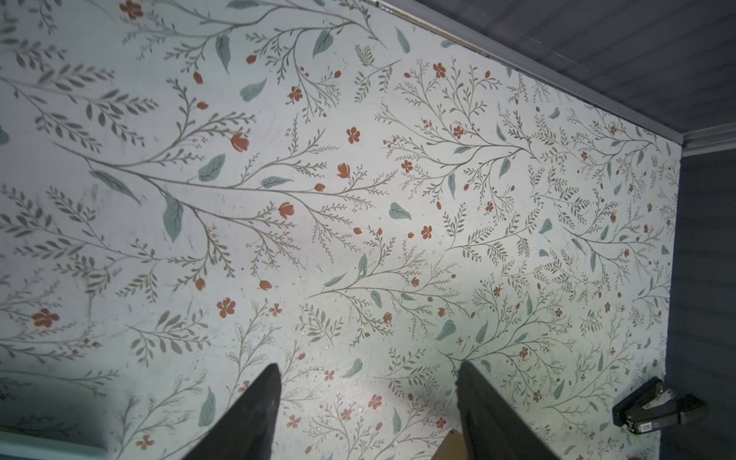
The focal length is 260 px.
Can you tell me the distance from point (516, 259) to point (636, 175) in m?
0.332

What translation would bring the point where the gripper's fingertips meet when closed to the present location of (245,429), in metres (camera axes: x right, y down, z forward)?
(-0.033, -0.001, -0.027)

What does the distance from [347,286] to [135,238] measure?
19.8 cm

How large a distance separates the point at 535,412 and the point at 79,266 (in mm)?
580

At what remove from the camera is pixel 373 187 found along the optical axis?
0.298 metres

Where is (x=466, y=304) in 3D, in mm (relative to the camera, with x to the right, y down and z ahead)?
(133, 94, 347)

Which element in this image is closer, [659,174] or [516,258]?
[516,258]

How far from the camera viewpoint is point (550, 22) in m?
0.348

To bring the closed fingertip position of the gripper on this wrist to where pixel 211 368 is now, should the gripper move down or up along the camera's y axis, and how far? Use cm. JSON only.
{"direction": "down", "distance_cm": 7.3}

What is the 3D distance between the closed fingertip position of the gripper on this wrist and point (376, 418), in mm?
263

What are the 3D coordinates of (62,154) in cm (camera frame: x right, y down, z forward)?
(-24.4, -5.7, 20.6)

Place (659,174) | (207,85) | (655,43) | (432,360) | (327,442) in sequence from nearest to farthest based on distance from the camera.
(207,85) → (327,442) → (432,360) → (655,43) → (659,174)

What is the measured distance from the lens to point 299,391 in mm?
273

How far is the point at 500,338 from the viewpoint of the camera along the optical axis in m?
0.370

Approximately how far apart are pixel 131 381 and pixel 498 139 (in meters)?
0.480

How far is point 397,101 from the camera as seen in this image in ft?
1.009

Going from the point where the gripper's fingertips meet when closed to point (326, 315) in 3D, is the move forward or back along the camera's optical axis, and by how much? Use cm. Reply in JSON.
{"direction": "forward", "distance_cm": 18.7}

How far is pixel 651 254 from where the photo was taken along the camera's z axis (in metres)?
0.504

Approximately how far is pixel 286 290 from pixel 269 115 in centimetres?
16.6

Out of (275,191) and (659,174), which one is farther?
(659,174)

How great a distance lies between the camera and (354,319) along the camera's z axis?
0.962ft

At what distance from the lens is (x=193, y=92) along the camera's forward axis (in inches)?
9.27

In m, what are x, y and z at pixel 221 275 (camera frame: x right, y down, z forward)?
(-0.139, 0.041, 0.246)

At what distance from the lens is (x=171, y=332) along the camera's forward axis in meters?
0.232

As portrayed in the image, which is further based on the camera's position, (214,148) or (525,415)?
(525,415)

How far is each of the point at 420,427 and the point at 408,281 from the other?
17.7 centimetres

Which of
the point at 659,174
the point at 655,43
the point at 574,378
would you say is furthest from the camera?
the point at 659,174
